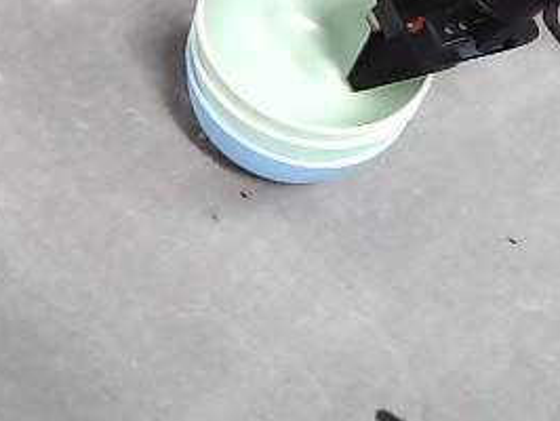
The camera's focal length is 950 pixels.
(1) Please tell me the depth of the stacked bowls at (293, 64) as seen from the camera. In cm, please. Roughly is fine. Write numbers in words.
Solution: Fifty-eight centimetres
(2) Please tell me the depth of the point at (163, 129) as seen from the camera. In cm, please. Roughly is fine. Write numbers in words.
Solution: Fifty-nine centimetres
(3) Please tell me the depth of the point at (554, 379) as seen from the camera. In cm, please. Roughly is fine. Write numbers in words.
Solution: Fifty-seven centimetres
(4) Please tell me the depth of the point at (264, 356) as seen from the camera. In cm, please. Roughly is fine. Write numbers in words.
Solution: Fifty-three centimetres
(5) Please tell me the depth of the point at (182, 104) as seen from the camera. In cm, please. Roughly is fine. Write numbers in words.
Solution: Sixty-one centimetres
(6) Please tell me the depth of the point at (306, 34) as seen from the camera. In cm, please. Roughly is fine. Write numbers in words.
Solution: Fifty-nine centimetres
